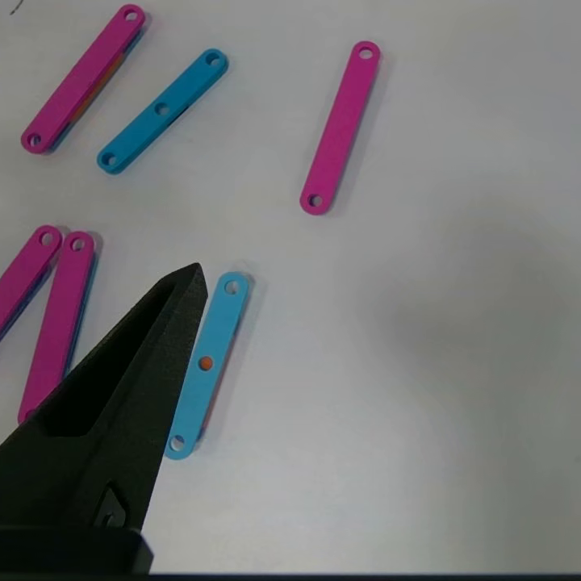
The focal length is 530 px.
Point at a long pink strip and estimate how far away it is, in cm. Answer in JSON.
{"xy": [64, 305], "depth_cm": 33.6}
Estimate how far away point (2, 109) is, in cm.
37.8
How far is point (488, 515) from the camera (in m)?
0.312
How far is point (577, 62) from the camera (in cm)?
37.0
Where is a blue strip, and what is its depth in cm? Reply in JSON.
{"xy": [200, 75], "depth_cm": 36.8}
